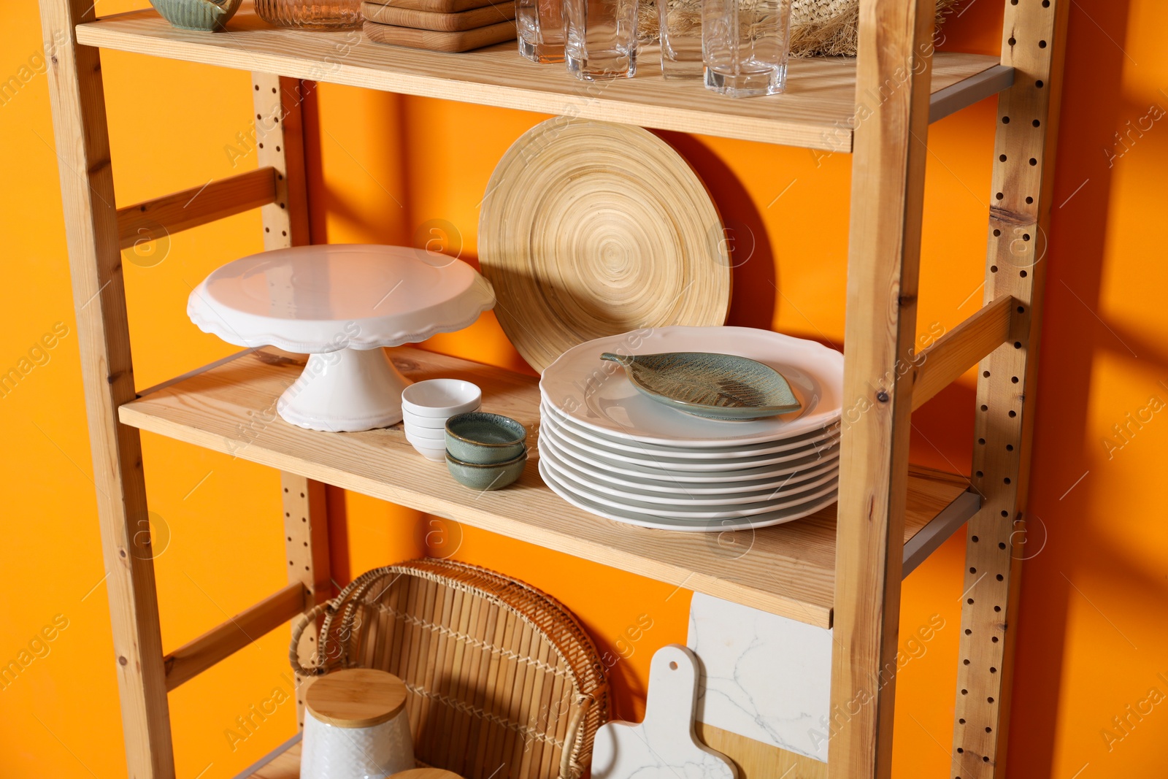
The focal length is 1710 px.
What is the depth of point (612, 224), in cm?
164.3
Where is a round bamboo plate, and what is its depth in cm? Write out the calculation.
Position in the image: (598, 239)
Edge pixels: (479, 220), (729, 259)
Apparent span = sqrt((729 - 479)^2 + (259 - 220)^2) = 253 px
True span ≈ 24.4 cm
Distance = focal length * true span / apparent span = 1710 * 24.4 / 253 = 164.9 cm
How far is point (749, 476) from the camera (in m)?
1.379
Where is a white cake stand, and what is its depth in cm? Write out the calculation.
Position in the image: (342, 320)
Edge pixels: (194, 323), (493, 304)
Apparent span = sqrt((493 - 194)^2 + (323 - 304)^2) = 300 px
True span ≈ 28.2 cm
Distance = focal length * true span / apparent span = 1710 * 28.2 / 300 = 160.7 cm
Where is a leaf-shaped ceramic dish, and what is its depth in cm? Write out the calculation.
Position in the image: (710, 385)
Edge pixels: (601, 356), (799, 403)
Apparent span = sqrt((799 - 601)^2 + (403 - 356)^2) = 204 px
True span ≈ 17.4 cm
Distance = focal length * true span / apparent span = 1710 * 17.4 / 204 = 145.9 cm
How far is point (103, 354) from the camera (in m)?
1.661
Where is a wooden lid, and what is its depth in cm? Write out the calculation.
Position in the image: (355, 697)
Edge pixels: (304, 701), (404, 695)
Apparent span = sqrt((404 - 304)^2 + (701 - 695)^2) = 100 px
True span ≈ 10.7 cm
Distance = focal length * true span / apparent span = 1710 * 10.7 / 100 = 183.0 cm
